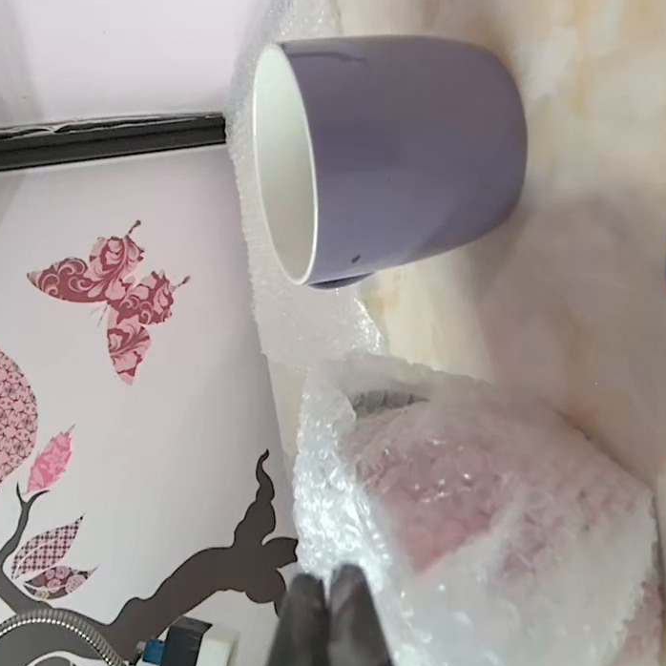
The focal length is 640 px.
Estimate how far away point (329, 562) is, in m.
0.206
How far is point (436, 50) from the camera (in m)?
0.243
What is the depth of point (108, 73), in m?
0.670
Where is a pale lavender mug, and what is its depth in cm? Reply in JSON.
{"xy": [388, 124], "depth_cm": 21.8}
